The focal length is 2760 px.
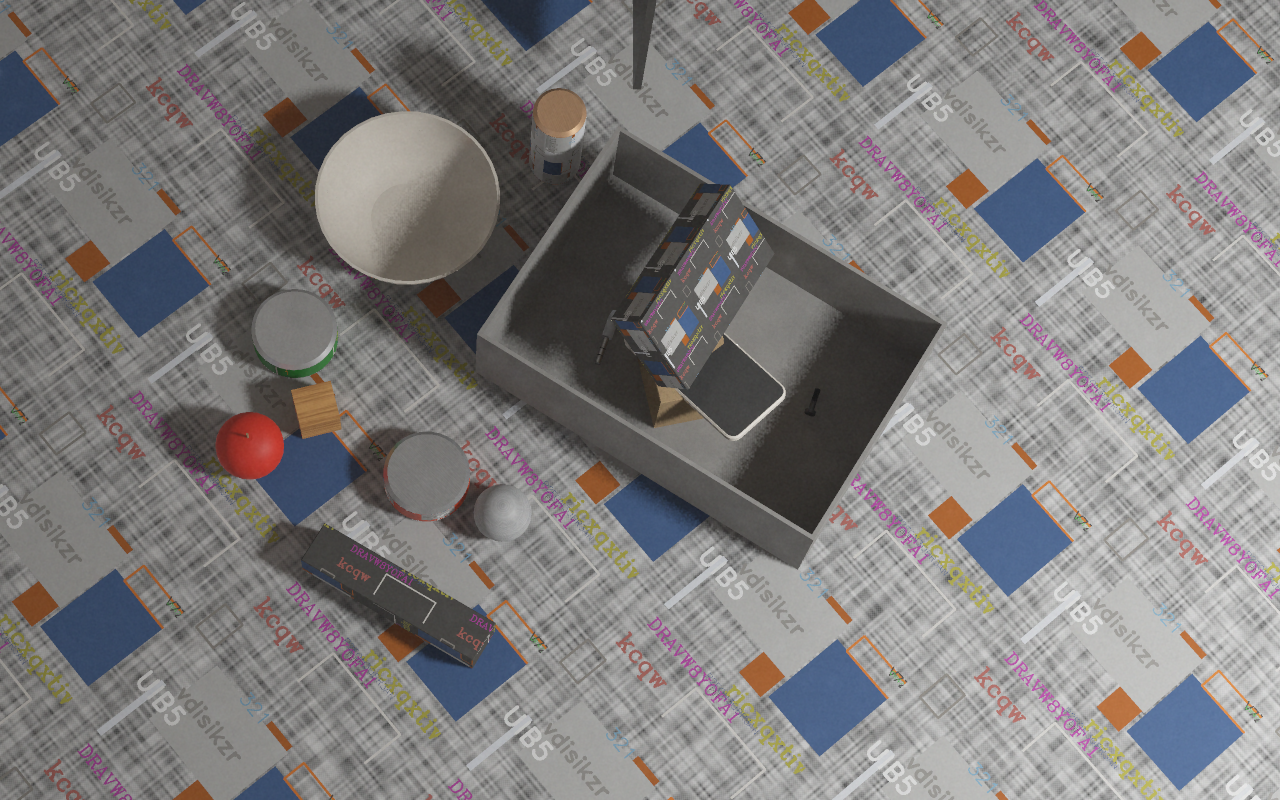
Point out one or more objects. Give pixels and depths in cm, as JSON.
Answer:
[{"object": "ball", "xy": [502, 512], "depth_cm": 268.4}, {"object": "bowl", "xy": [407, 197], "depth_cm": 282.8}]

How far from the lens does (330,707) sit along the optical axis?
267.3cm

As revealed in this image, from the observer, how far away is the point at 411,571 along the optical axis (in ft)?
8.917

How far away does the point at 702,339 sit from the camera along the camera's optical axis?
2662mm

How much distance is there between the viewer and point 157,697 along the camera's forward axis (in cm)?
266.4

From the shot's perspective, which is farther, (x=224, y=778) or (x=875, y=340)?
(x=875, y=340)

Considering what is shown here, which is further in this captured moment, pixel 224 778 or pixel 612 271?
pixel 612 271

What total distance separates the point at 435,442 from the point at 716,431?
0.284 meters

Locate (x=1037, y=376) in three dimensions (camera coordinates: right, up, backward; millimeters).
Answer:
(406, 24, -2823)

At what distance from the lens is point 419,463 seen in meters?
2.714

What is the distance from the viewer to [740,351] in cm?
271.0

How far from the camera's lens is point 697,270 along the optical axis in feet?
8.690

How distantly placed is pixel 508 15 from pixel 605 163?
234mm

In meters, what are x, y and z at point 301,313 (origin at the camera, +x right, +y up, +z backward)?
(-0.337, 0.086, -2.751)

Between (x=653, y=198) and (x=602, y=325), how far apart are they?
5.83 inches

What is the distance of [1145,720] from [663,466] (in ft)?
1.767

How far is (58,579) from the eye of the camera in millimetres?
2691

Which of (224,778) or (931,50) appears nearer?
(224,778)
